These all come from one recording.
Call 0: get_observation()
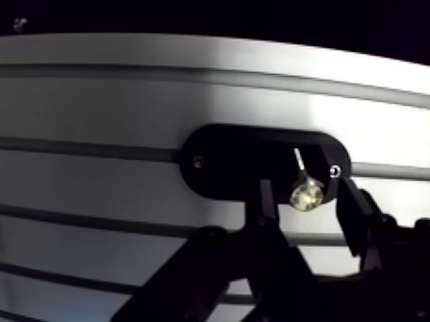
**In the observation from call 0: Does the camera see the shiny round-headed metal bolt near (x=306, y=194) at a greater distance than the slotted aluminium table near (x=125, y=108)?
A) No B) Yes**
A

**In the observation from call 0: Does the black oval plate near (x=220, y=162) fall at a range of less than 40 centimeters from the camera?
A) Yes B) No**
A

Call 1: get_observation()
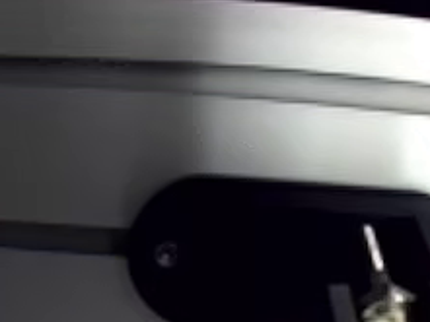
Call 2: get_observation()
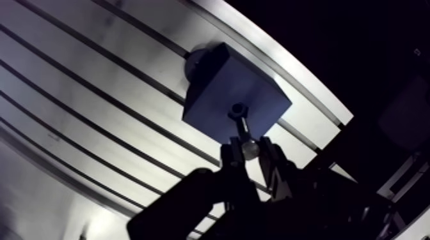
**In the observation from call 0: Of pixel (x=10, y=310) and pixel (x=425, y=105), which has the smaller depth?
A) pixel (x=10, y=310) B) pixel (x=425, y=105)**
B

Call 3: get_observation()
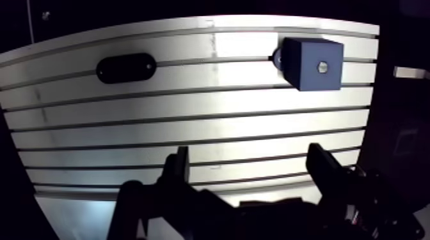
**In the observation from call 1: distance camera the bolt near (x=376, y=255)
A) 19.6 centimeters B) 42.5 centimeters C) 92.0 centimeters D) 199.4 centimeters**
A

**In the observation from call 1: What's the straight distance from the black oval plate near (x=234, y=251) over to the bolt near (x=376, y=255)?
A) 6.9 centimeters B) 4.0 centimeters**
B

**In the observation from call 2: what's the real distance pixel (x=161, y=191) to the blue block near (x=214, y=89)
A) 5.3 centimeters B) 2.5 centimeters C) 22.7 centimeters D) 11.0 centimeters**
C

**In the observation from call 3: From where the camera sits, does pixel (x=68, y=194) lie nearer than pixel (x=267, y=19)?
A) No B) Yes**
A

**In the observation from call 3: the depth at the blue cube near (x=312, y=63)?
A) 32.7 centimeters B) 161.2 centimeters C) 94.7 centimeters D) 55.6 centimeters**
A

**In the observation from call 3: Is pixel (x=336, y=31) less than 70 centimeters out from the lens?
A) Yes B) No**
A

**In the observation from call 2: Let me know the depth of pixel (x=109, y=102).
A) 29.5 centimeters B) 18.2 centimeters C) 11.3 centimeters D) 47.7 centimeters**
A

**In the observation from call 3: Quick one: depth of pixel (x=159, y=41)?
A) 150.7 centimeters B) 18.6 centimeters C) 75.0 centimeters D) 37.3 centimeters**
D

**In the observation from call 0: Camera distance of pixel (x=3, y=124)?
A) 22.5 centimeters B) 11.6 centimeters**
A

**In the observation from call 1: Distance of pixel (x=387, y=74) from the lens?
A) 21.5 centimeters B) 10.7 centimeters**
A

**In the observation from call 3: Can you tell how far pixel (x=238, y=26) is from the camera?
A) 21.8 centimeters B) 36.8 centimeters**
B

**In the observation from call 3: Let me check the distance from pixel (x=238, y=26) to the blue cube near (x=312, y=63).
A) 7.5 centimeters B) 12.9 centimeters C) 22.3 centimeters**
B

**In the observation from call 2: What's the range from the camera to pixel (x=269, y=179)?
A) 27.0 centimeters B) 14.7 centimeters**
B

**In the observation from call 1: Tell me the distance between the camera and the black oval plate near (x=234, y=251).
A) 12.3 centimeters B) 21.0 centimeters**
B

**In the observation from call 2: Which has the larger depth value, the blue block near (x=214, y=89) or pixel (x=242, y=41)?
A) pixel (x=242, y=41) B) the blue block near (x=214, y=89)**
A

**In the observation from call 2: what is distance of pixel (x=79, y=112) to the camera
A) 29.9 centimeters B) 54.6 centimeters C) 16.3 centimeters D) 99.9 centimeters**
A

